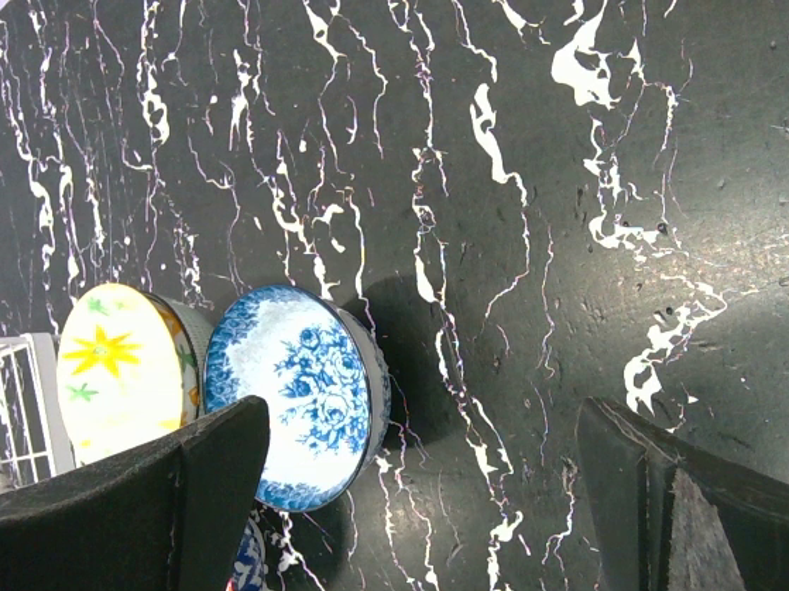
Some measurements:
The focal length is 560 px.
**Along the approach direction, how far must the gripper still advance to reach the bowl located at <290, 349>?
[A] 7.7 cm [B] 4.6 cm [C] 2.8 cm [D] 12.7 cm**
[D] 12.7 cm

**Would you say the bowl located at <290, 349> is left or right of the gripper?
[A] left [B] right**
[A] left

